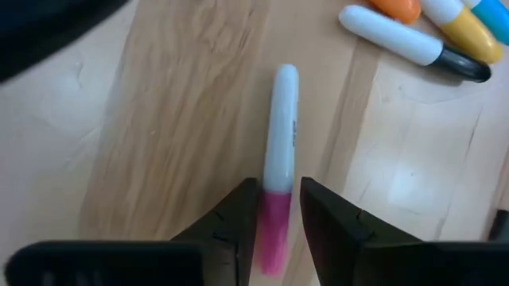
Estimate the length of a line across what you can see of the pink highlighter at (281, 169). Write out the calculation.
True span ≈ 1.1 cm
Edges: (264, 169), (293, 170)
Span in pixels = √((293 − 264)² + (170 − 169)²) = 29 px
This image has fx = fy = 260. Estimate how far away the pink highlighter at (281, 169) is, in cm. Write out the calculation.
Depth = focal length × true span / span in pixels = 260 × 1.1 / 29 = 9.9 cm
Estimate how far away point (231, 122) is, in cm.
9.2
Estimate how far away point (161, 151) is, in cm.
8.6
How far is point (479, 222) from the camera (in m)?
0.134
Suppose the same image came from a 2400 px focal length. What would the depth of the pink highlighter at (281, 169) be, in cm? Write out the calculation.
Depth = focal length × true span / span in pixels = 2400 × 1.1 / 29 = 91.0 cm
